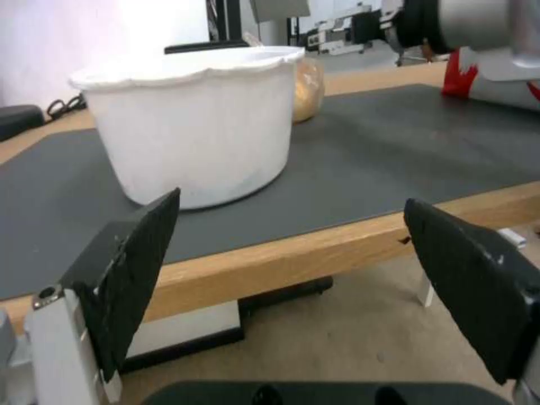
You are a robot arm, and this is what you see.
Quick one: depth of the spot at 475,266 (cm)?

It's roughly 8.1 centimeters from the lens.

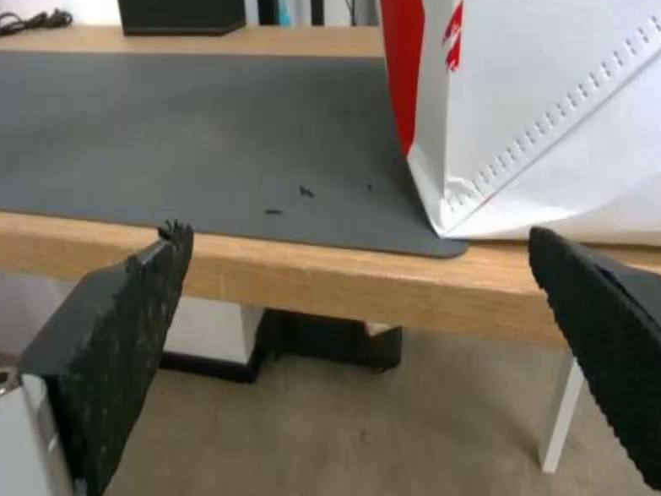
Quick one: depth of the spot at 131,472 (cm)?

It's roughly 102.3 centimeters from the lens.

